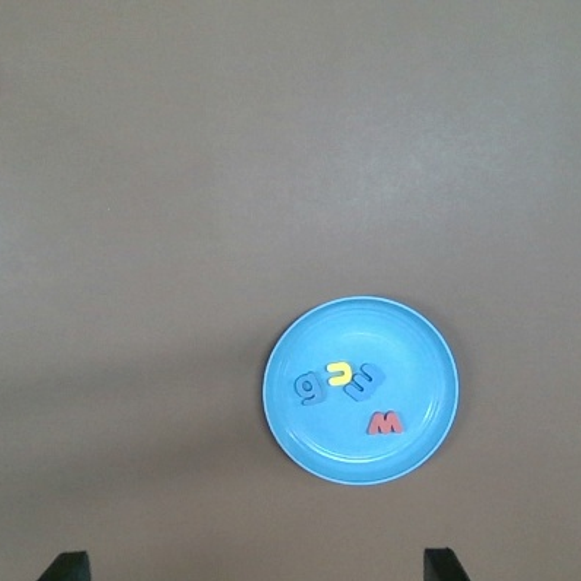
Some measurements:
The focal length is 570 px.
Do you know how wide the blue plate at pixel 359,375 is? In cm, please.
~19.7 cm
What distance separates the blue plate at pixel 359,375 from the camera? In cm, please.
~58.5 cm
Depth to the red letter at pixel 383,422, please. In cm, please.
~59.4 cm
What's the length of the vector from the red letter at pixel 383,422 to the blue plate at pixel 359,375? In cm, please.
~5.6 cm
